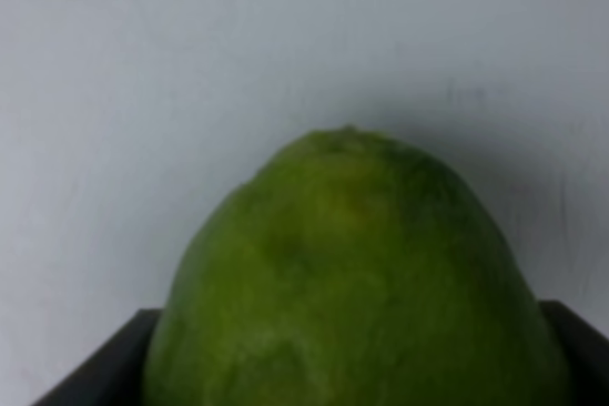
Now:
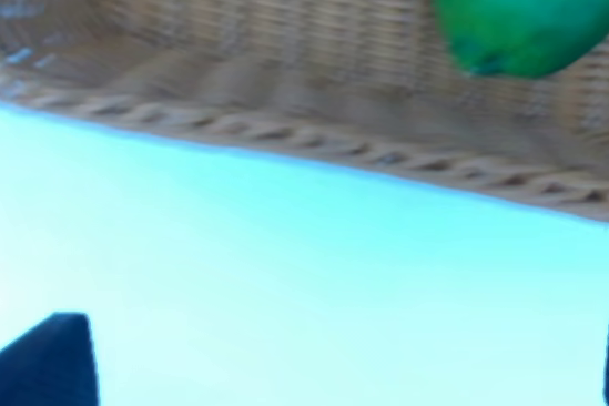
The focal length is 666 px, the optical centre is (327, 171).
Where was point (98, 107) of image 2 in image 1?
out of view
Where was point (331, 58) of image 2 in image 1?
out of view
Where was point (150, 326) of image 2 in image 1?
out of view
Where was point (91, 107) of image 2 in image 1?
out of view
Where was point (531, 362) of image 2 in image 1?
out of view
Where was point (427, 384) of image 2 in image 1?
out of view
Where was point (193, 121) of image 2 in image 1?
out of view
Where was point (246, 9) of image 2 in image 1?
out of view
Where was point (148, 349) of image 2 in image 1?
out of view
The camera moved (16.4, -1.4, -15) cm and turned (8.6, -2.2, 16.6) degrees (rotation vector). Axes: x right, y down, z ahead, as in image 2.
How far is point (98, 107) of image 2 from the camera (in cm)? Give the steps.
Same point in image 1: out of view, so can't triangulate
Depth by eye: about 21.3 cm
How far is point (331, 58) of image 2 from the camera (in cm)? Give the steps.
Same point in image 1: out of view, so can't triangulate
Depth by eye: about 26.6 cm
